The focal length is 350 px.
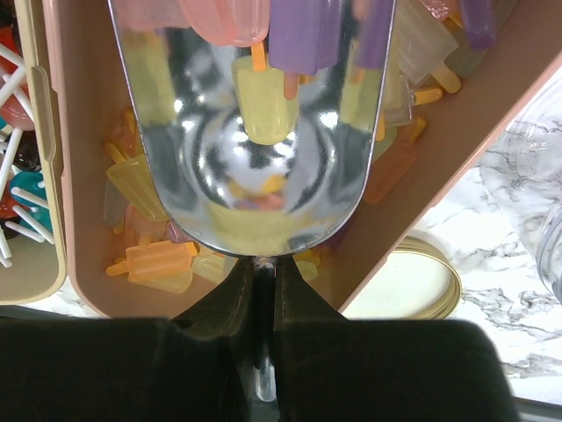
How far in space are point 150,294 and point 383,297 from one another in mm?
128

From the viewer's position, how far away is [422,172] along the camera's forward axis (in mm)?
103

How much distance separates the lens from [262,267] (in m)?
0.12

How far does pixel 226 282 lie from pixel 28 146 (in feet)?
0.27

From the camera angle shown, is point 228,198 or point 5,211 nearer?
point 228,198

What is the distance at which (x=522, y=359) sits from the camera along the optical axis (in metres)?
0.26

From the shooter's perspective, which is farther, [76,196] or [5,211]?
[5,211]

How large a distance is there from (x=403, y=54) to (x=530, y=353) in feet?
0.86

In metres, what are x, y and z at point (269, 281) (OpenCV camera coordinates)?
(-0.005, 0.022, 0.113)

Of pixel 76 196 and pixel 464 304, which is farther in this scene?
pixel 464 304

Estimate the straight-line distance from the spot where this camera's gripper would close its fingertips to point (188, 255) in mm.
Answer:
36

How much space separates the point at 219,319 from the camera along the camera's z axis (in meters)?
0.08

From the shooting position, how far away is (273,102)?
88mm

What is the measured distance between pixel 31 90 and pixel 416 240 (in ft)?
0.52

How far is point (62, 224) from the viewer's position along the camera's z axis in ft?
0.34

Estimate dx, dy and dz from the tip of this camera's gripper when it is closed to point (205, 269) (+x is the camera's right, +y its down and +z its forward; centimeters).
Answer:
(-3.1, 0.7, 1.3)

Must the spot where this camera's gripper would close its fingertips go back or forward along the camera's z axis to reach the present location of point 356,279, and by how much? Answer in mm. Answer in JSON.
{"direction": "back", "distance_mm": 22}

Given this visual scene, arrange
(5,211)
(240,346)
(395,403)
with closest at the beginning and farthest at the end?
1. (395,403)
2. (240,346)
3. (5,211)

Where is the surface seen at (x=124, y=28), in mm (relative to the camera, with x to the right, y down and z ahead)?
(-34, -40, 74)

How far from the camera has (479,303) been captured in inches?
8.22

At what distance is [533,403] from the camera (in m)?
0.32

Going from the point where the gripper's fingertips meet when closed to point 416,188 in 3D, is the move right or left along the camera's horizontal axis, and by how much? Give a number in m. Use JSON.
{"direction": "right", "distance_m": 0.046}

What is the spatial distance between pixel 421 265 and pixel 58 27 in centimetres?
17.6

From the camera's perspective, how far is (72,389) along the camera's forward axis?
30 millimetres

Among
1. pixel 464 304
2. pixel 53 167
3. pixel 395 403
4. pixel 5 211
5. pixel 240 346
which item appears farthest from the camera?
pixel 464 304

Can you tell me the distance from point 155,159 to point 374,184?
7.4cm

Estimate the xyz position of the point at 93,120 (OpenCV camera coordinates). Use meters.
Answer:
(-0.053, -0.026, 0.096)
